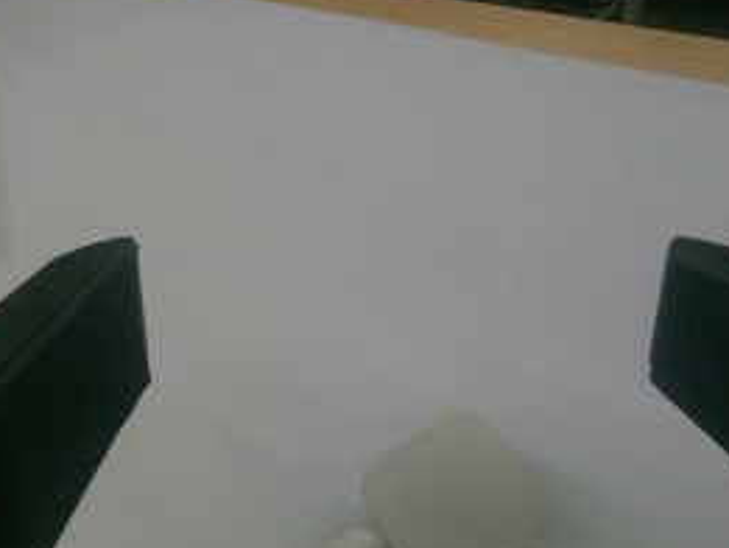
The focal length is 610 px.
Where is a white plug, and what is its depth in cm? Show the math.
Pixel: (453, 490)
Edges: (361, 486), (537, 486)
Size in the image = 537 - 361 = 176 px
Physical size ≈ 4.4 cm
Distance = focal length * physical size / size in the image = 610 * 4.4 / 176 = 15.2 cm
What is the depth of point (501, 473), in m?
0.153
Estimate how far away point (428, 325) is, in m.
0.222
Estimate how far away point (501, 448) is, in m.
0.157
